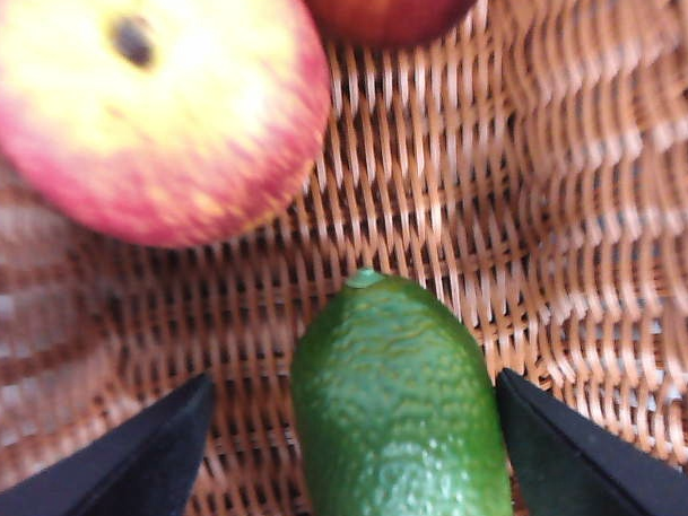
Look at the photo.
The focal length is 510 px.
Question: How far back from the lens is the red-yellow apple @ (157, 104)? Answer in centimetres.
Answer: Looks like 9.2 cm.

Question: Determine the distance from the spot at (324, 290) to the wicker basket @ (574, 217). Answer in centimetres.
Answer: ~7.8 cm

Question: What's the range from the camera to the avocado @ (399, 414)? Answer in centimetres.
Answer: 10.6 cm from the camera.

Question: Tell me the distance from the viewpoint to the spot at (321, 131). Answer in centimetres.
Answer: 12.0 cm or so.

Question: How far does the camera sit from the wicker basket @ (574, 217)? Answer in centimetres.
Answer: 14.8 cm or so.

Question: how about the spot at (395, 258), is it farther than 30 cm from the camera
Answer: nope

